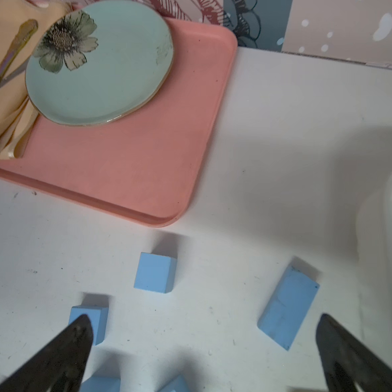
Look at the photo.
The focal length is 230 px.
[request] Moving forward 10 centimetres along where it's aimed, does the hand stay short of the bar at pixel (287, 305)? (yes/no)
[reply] no
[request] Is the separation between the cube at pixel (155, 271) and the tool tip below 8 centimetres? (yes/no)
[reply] no
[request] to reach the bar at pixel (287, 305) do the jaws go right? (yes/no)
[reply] yes
